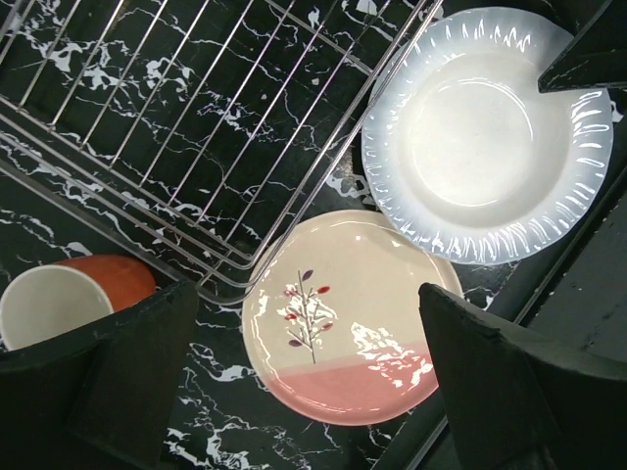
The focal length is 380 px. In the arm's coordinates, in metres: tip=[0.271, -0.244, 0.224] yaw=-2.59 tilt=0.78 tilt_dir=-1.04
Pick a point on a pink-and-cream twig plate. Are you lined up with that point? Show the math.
Pink-and-cream twig plate: at (353, 318)
Spot straight below the gripper: (308, 239)
Gap right in the image: about 0.044 m
Gap up in the image: about -0.076 m
Image right, in the arm's axes = (cos(yaw), sin(yaw)) = (cos(-2.59), sin(-2.59)) = (-0.852, -0.524)
Image up, in the arm's axes = (-sin(yaw), cos(yaw)) = (0.524, -0.852)
Move = gap right * image right + gap up * image up = 0.044 * (-0.852, -0.524) + (-0.076) * (0.524, -0.852) = (-0.077, 0.042) m
Goal = tip + move = (0.271, -0.244) + (-0.077, 0.042) = (0.194, -0.202) m
Length of the move = sqrt((-0.077)^2 + 0.042^2) = 0.088 m
Lined up (within 0.02 m)? 0.088 >= 0.02, so no
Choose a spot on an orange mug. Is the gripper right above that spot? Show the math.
Orange mug: at (59, 300)
Spot straight below the gripper: (308, 239)
Gap right in the image: about -0.206 m
Gap up in the image: about -0.048 m
Image right, in the arm's axes = (cos(yaw), sin(yaw)) = (cos(-2.59), sin(-2.59)) = (-0.852, -0.524)
Image up, in the arm's axes = (-sin(yaw), cos(yaw)) = (0.524, -0.852)
Move = gap right * image right + gap up * image up = -0.206 * (-0.852, -0.524) + (-0.048) * (0.524, -0.852) = (0.150, 0.149) m
Goal = tip + move = (0.271, -0.244) + (0.150, 0.149) = (0.421, -0.095) m
Length of the move = sqrt(0.150^2 + 0.149^2) = 0.211 m
Lined up (within 0.02 m)? 0.211 >= 0.02, so no
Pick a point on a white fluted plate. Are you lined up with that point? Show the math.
White fluted plate: at (485, 132)
Spot straight below the gripper: (308, 239)
Gap right in the image: about 0.157 m
Gap up in the image: about 0.097 m
Image right, in the arm's axes = (cos(yaw), sin(yaw)) = (cos(-2.59), sin(-2.59)) = (-0.852, -0.524)
Image up, in the arm's axes = (-sin(yaw), cos(yaw)) = (0.524, -0.852)
Move = gap right * image right + gap up * image up = 0.157 * (-0.852, -0.524) + 0.097 * (0.524, -0.852) = (-0.083, -0.165) m
Goal = tip + move = (0.271, -0.244) + (-0.083, -0.165) = (0.188, -0.409) m
Length of the move = sqrt((-0.083)^2 + (-0.165)^2) = 0.185 m
Lined up (within 0.02 m)? 0.185 >= 0.02, so no
